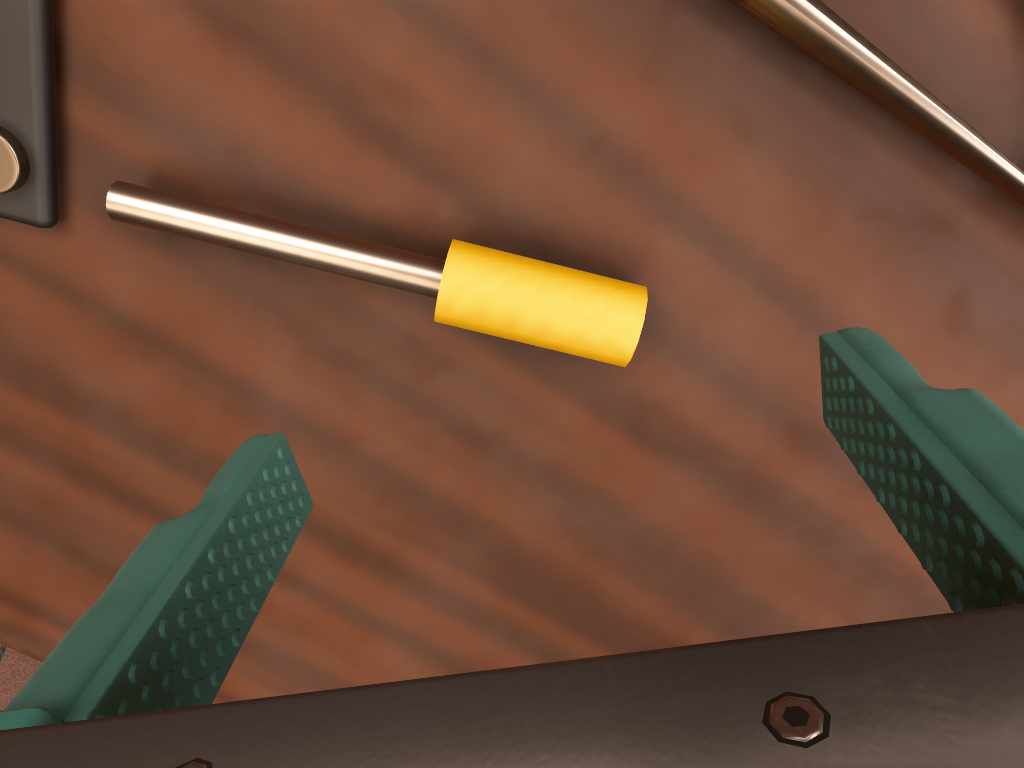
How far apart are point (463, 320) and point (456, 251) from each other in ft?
0.066

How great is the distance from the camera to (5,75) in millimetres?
207

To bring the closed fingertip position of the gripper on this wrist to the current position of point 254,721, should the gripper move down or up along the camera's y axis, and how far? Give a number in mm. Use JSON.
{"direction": "down", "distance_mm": 22}

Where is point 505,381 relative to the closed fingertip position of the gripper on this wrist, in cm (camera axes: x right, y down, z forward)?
(-0.9, -1.0, 9.7)

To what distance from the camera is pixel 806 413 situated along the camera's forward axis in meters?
0.248

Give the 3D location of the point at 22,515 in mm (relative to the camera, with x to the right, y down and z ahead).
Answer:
(-194, 52, 287)

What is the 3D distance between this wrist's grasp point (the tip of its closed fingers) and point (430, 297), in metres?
0.099

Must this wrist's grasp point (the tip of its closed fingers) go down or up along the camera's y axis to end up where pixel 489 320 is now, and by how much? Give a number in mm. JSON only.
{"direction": "up", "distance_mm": 28}

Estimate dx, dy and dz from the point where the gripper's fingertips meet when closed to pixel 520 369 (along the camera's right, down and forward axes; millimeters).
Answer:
(-4, -14, 95)

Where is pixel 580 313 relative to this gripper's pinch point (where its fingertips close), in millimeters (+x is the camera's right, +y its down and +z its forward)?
(13, -29, 58)

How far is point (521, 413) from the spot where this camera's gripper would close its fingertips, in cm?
10.2

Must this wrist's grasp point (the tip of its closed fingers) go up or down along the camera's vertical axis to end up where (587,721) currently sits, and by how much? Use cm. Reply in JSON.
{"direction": "down", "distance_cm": 1.8}

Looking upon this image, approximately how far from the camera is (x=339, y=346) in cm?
24.7

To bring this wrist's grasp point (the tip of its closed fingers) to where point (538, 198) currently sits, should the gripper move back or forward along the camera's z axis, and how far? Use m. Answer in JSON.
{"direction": "forward", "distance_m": 0.069}

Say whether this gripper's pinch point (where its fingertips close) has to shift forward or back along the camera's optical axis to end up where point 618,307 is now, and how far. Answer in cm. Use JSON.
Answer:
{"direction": "forward", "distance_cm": 5.9}

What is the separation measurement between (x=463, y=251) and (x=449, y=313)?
19 millimetres

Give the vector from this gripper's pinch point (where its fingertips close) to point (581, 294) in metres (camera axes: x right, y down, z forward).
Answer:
(0.013, -0.035, 0.059)

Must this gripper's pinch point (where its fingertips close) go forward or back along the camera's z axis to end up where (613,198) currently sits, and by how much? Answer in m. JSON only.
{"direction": "forward", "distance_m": 0.068}

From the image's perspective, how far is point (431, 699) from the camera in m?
0.064

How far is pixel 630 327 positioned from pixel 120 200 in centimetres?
15.3
